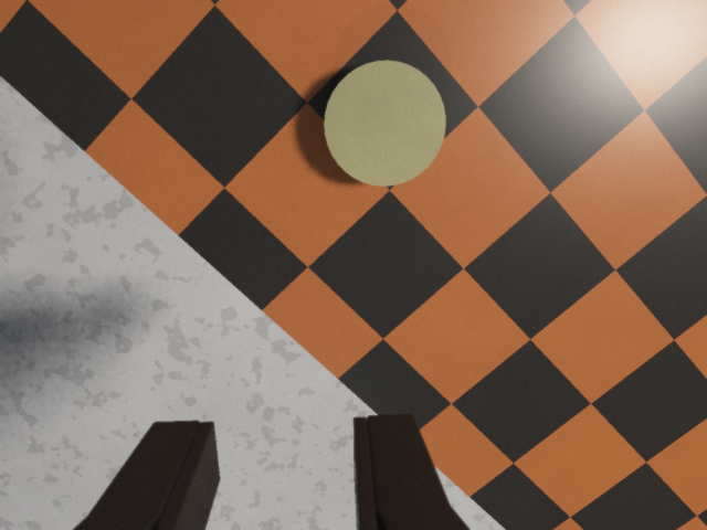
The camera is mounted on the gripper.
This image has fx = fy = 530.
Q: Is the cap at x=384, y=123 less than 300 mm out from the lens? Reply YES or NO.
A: YES
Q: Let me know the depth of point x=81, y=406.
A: The depth is 225 mm.
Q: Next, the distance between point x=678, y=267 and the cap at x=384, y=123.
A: It comes to 137 mm.
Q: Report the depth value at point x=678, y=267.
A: Approximately 216 mm.
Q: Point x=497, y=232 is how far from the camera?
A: Its depth is about 208 mm.
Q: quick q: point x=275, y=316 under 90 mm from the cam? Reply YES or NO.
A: NO
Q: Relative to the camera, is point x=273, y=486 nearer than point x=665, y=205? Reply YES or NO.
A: NO
